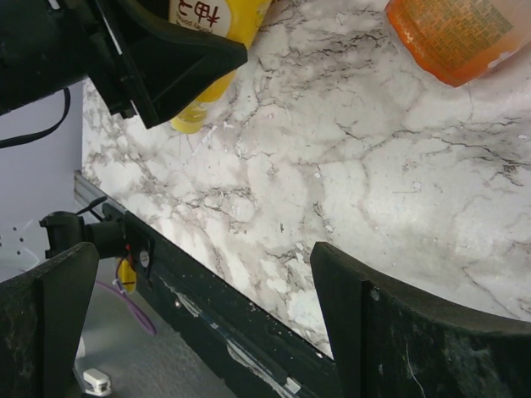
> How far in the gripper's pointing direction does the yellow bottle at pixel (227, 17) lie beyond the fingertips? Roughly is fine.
161mm
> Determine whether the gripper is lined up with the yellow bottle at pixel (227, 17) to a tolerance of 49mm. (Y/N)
Y
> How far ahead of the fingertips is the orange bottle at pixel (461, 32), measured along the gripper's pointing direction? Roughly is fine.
87mm
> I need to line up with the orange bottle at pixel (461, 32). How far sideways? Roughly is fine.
right 122mm
